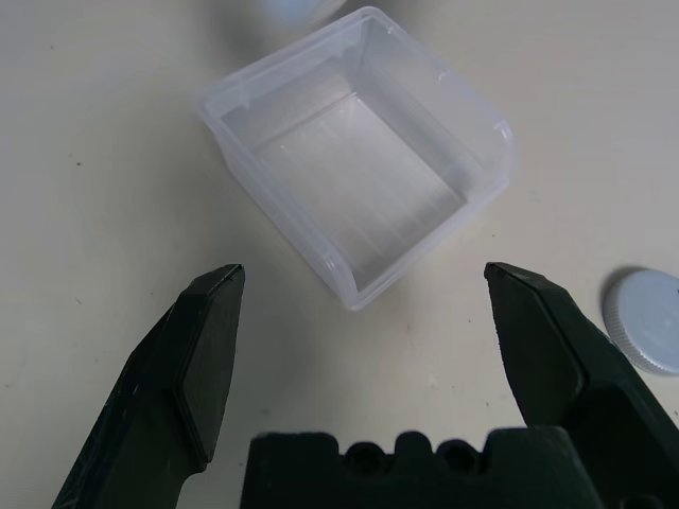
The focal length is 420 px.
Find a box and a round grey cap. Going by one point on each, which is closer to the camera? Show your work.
Box: at (354, 148), depth ≈ 21.2 cm
Round grey cap: at (646, 317), depth ≈ 18.8 cm
Compare the depths: 18.8 < 21.2
Answer: round grey cap
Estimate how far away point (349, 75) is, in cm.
22.6
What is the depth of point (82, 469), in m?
0.06
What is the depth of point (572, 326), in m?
0.09
